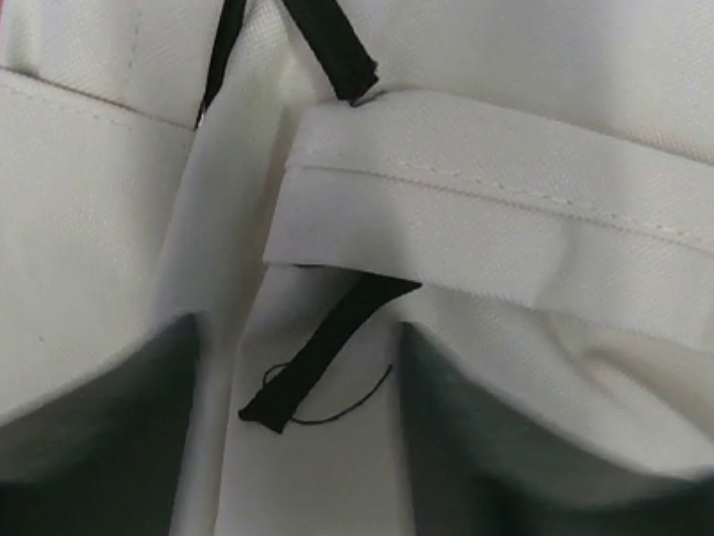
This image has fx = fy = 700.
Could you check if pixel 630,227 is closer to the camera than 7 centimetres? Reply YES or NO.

NO

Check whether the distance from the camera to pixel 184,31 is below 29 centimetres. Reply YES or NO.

YES

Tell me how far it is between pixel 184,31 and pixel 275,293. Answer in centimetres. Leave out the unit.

5.6

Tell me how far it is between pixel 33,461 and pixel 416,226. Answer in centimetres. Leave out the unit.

8.1

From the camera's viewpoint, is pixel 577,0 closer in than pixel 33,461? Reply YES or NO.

NO

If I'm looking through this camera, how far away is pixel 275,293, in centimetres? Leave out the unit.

14.3

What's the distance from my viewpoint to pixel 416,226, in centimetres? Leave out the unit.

13.4

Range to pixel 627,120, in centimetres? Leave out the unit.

14.3

